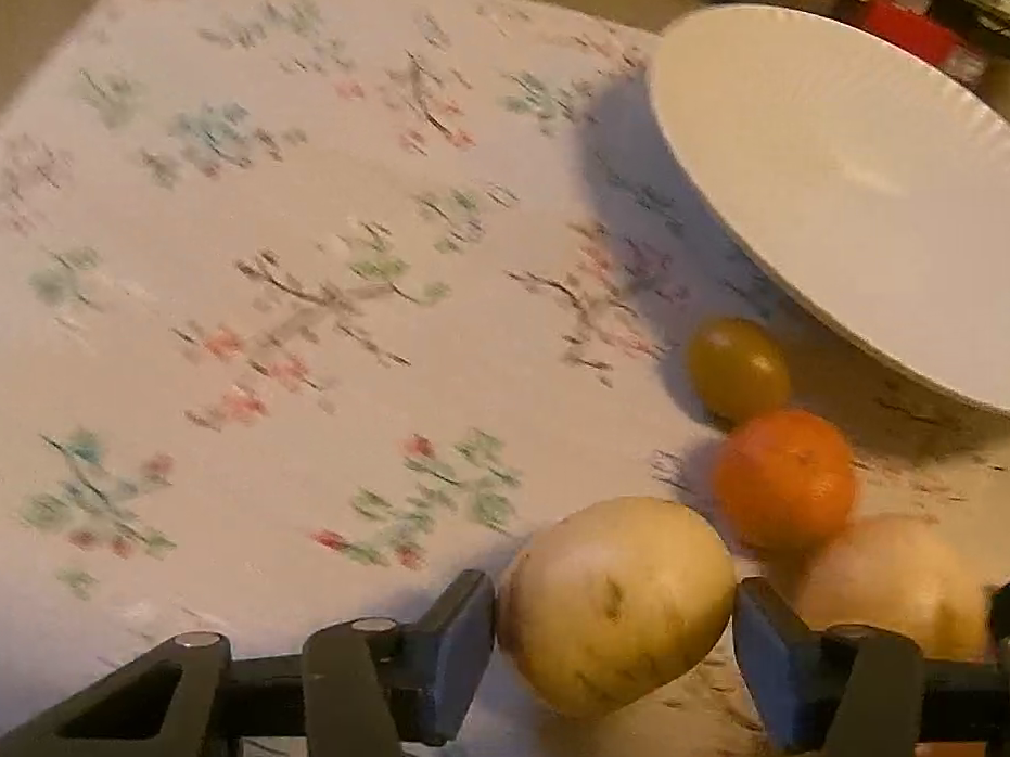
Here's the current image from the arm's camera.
depth of the table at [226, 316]: 21 centimetres
width across the pale yellow fruit: 4 centimetres
the pale yellow fruit camera distance: 13 centimetres
depth reading for the empty white bowl: 32 centimetres
